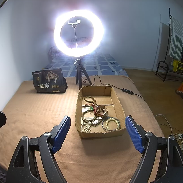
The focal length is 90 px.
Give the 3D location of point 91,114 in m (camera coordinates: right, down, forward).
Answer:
(0.001, 0.101, 0.378)

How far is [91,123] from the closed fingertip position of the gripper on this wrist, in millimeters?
214

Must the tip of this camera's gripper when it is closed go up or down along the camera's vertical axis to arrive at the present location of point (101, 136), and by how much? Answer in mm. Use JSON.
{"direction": "down", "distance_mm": 116}

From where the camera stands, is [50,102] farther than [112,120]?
Yes

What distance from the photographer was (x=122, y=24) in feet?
4.01

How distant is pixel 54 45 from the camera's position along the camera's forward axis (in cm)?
107.8

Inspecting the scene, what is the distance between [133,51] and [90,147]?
6.184ft

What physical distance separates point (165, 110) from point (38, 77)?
1300mm

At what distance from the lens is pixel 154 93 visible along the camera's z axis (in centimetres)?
101.3

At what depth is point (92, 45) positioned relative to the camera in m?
0.38

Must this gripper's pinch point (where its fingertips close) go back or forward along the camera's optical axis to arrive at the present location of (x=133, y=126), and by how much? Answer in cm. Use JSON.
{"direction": "back", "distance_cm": 4.6}

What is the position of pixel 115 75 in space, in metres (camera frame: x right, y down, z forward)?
(0.203, -0.133, 0.701)

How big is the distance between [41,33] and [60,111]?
1.09 metres

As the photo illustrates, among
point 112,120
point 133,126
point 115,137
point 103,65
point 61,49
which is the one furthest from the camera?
point 103,65

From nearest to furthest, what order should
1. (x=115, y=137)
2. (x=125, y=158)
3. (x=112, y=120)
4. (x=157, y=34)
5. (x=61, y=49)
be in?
(x=125, y=158)
(x=115, y=137)
(x=112, y=120)
(x=61, y=49)
(x=157, y=34)

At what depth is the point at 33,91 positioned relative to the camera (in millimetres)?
551

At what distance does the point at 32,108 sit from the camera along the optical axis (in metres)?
0.41

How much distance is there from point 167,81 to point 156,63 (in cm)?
58.4

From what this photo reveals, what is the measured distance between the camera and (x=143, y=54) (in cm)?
155.1

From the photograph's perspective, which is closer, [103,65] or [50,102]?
[50,102]

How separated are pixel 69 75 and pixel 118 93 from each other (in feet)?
1.52

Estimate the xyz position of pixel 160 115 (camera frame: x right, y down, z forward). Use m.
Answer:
(0.734, 0.261, 0.685)

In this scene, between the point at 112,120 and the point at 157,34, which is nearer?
the point at 112,120

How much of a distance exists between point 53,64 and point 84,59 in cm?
45.2

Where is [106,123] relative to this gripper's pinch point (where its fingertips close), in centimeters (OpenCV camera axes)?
(4.7, 8.6, 19.8)

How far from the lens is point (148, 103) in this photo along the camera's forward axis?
874 millimetres

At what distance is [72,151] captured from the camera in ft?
0.80
